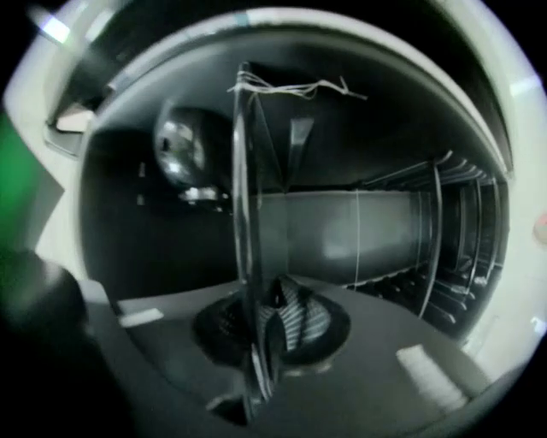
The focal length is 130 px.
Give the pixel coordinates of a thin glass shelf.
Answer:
[242, 213]

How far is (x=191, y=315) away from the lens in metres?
0.046
